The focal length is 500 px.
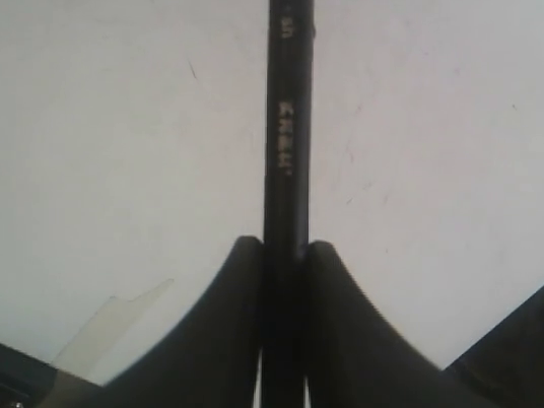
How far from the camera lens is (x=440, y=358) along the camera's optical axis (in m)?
0.351

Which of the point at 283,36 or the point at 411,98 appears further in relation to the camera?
the point at 411,98

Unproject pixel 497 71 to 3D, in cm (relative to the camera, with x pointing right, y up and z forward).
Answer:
(11.5, 6.7, 24.8)

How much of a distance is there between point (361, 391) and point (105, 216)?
21.0 cm

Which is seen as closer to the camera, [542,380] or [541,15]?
[541,15]

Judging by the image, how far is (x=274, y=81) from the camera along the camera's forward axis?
0.104 meters

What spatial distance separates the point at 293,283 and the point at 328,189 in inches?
6.44

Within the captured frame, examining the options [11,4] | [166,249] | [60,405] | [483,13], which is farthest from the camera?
[60,405]

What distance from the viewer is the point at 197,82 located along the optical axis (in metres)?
0.226

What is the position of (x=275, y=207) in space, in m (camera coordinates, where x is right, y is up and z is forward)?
(0.001, -0.001, 0.106)

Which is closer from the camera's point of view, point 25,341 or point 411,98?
point 411,98

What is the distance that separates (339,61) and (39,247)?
17.2cm

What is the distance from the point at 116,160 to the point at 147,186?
0.019 metres

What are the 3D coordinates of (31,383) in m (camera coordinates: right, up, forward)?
(-0.128, -0.095, 0.282)

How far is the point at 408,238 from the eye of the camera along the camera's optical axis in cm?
29.2

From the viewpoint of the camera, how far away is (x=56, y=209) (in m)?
0.246

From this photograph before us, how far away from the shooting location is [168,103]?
9.00 inches

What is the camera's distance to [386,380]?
0.068 m

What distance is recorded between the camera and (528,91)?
25.7cm

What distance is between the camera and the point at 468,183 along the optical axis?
28.0cm

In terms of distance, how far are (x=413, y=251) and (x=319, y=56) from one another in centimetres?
13.5

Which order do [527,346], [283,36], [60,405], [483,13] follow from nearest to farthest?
[283,36] < [483,13] < [60,405] < [527,346]

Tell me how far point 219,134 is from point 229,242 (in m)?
0.063
